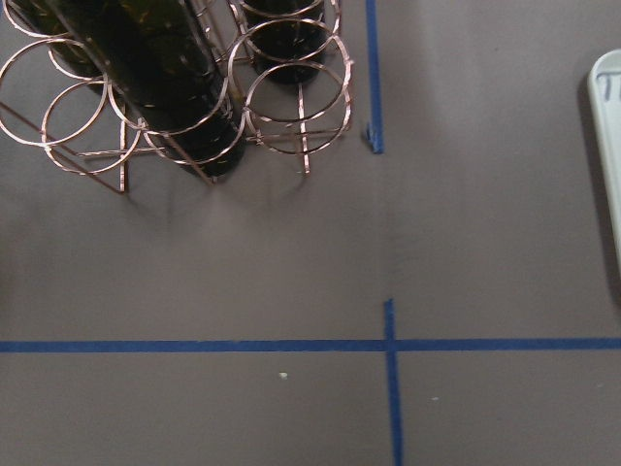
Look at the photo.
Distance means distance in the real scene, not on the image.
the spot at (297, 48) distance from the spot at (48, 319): 13.1 in
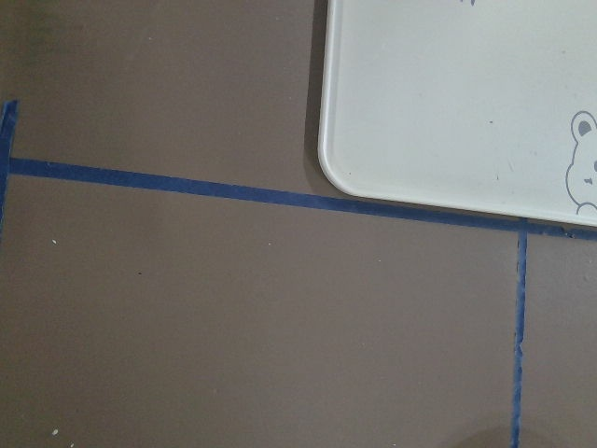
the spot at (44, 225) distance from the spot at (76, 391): 4.1 in
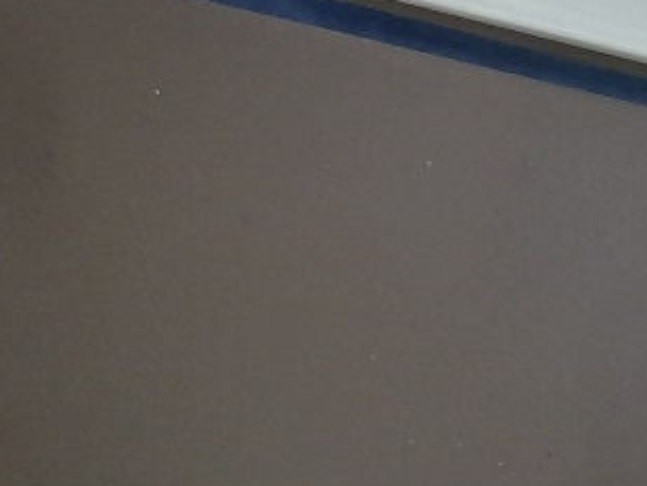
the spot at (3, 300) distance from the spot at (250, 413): 3.1 in
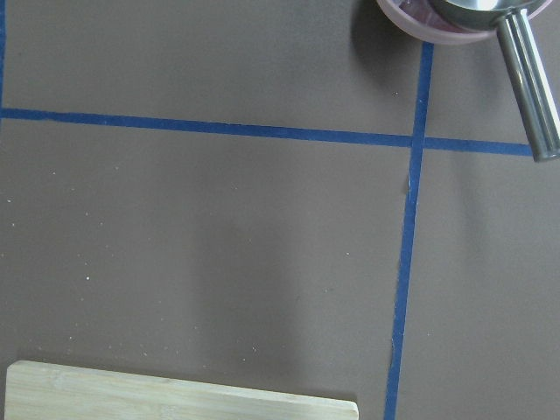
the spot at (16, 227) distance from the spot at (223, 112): 9.2 in
